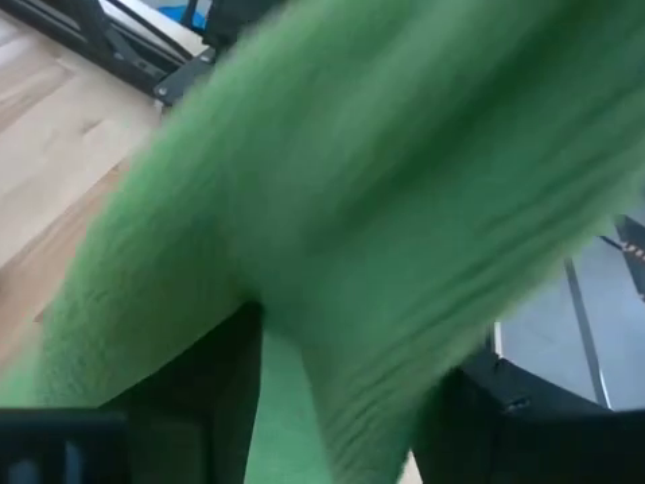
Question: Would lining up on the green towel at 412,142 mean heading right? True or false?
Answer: true

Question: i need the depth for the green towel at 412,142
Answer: About 7.5 centimeters.

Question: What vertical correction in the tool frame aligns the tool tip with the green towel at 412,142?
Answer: About 4.6 centimeters up.

